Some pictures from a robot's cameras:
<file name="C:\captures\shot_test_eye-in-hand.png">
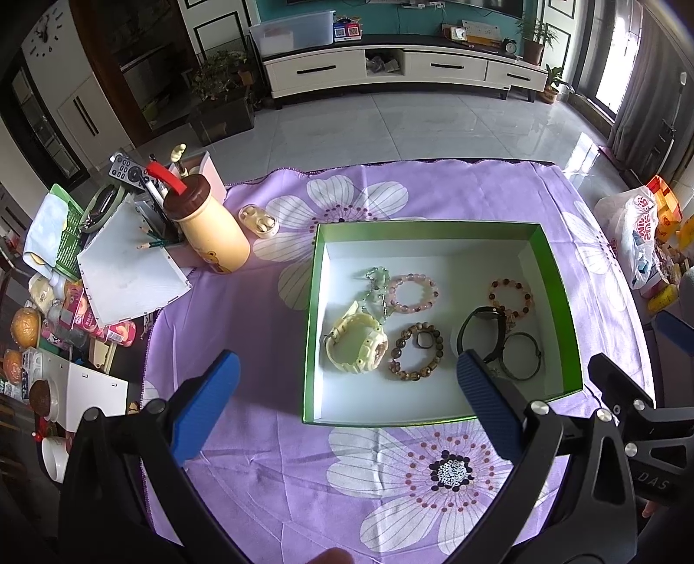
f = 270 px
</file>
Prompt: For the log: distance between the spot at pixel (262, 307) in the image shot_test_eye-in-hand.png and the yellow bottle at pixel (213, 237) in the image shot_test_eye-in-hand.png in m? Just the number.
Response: 0.109

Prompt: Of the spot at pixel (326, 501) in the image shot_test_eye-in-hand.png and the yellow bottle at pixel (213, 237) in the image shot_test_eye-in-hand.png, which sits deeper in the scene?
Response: yellow bottle at pixel (213, 237) in the image shot_test_eye-in-hand.png

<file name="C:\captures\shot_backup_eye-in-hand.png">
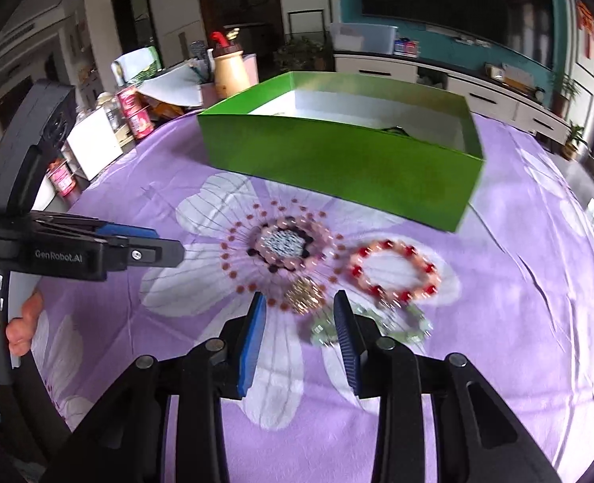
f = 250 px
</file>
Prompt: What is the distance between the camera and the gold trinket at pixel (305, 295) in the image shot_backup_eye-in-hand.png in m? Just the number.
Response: 0.156

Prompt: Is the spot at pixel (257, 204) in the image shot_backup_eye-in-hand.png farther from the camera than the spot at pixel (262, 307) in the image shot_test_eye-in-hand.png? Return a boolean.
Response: False

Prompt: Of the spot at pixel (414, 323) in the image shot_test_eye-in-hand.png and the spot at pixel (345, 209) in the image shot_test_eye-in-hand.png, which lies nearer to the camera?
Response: spot at pixel (414, 323) in the image shot_test_eye-in-hand.png

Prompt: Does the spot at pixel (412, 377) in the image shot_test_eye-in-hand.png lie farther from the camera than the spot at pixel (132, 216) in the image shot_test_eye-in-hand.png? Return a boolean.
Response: False

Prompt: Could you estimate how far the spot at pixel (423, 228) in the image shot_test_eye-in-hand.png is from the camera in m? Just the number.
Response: 0.286

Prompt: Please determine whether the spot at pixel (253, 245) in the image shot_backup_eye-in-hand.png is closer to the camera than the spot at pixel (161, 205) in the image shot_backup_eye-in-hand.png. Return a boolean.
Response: True

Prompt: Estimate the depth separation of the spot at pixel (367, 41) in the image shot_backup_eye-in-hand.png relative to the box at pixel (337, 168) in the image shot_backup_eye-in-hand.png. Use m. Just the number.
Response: 1.049

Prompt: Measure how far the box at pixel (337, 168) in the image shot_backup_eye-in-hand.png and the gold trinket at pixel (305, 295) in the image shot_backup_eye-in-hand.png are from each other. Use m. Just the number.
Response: 0.106

